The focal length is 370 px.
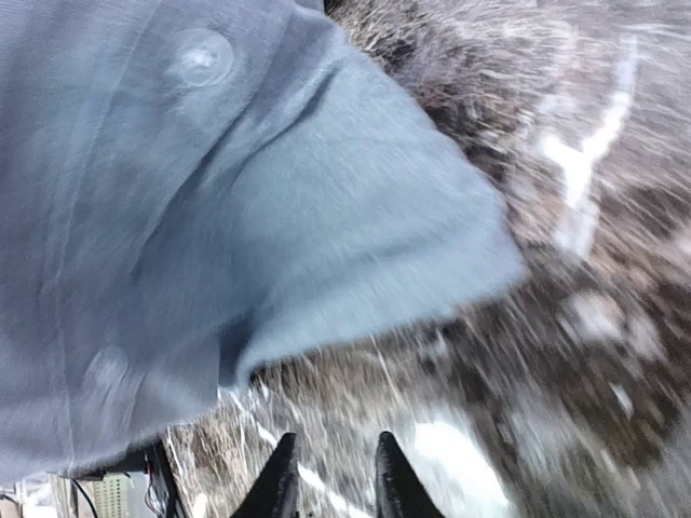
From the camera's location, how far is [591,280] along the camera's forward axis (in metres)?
0.080

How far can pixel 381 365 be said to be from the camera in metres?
0.133

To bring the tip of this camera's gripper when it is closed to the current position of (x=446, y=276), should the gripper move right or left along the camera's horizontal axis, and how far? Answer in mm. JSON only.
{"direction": "right", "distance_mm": 33}

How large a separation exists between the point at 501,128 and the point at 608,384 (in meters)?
0.082

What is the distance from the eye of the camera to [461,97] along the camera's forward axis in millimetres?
119

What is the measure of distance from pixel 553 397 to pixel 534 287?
31mm

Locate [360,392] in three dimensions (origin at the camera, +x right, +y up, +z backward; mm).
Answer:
(10, -52, -139)

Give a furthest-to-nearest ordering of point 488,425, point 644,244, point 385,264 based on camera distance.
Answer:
point 385,264 → point 488,425 → point 644,244

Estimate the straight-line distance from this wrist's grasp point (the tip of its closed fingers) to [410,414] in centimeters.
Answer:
3.6

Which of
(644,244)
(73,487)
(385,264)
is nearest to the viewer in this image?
(644,244)

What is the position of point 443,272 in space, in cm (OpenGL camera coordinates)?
(3.3, -0.4, -11.0)

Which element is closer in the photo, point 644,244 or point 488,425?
point 644,244

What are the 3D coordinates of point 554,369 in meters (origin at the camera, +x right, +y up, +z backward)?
(0.058, -0.029, -0.084)

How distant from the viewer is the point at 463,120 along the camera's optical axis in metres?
0.118

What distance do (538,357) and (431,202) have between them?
55mm

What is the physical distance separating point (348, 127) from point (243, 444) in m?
0.195

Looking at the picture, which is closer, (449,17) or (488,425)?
(488,425)

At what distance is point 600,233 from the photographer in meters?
0.079

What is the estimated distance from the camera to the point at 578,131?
8.5 cm

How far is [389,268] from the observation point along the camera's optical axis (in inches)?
4.64

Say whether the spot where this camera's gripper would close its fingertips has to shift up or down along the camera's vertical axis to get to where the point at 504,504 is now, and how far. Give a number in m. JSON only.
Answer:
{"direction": "down", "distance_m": 0.020}

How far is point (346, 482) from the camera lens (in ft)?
0.446

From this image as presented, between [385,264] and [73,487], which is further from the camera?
[73,487]

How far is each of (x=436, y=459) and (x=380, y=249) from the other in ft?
0.237

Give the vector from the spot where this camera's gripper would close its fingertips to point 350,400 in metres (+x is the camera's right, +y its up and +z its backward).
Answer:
(0.006, -0.005, -0.049)

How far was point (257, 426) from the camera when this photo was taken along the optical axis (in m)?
0.198

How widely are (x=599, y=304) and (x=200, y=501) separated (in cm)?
33.0
